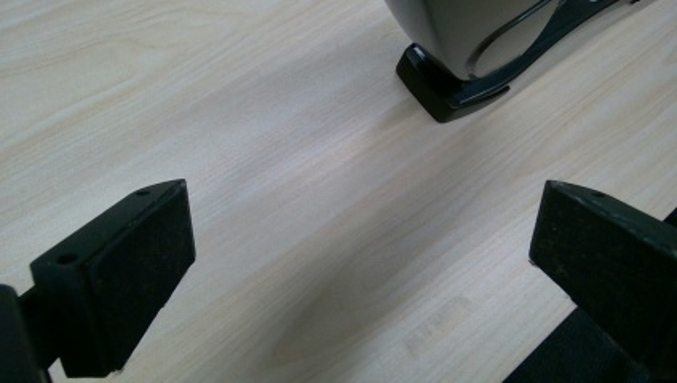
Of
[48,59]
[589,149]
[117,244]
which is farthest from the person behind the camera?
[589,149]

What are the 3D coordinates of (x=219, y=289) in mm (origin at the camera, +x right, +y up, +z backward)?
(-54, -44, -157)

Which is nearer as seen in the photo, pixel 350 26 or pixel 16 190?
pixel 16 190

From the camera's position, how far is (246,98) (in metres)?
0.19

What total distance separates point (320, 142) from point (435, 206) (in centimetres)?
6.9

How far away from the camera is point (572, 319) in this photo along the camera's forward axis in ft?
0.57

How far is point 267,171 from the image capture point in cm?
17.5

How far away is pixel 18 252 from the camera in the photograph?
0.498 feet

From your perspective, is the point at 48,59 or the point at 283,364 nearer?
the point at 283,364

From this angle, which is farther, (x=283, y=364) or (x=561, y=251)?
(x=283, y=364)

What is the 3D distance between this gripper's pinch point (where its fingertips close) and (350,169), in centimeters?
7.1

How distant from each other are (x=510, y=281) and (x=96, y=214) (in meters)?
0.20

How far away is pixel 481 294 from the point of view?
16.9 cm

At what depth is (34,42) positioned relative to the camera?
0.18 meters

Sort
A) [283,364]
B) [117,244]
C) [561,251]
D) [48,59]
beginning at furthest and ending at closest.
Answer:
1. [48,59]
2. [283,364]
3. [561,251]
4. [117,244]

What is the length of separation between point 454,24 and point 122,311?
0.11 meters

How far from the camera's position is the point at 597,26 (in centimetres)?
23.1

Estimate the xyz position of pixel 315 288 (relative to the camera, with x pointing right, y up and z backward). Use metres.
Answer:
(-0.011, -0.045, -0.161)

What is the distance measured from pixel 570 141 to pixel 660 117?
0.07 metres

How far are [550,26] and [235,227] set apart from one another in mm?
215

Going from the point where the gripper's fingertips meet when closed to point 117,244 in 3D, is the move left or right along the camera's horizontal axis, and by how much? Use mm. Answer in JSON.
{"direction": "left", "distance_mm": 50}

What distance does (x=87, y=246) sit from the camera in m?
0.06

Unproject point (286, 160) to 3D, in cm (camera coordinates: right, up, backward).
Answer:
(-2.7, 1.6, -17.8)

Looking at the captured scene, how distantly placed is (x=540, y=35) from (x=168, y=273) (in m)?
0.23

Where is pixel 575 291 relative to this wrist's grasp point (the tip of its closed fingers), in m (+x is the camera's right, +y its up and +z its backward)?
(0.047, -0.022, 0.029)

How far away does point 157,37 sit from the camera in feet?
0.63

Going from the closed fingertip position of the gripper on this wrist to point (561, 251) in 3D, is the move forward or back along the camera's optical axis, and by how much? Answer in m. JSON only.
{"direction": "back", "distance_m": 0.026}
